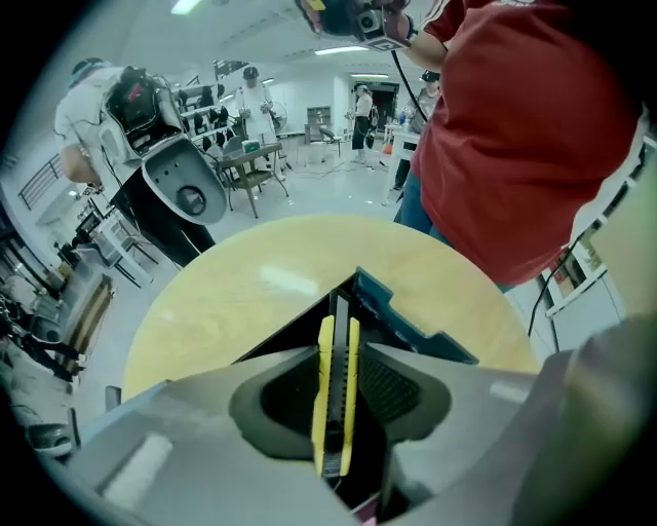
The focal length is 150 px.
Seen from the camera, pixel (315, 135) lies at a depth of 12.2 ft.
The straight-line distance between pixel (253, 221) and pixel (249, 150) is 2.4 ft.
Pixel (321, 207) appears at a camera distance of 5.5 ft.
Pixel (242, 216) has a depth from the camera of 5.3 ft.
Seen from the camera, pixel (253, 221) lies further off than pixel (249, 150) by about 1.2 ft.
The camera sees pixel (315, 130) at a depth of 11.9 ft.
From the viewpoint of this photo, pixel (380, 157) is 9.5 ft away.
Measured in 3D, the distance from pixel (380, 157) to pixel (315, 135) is 7.5 ft.
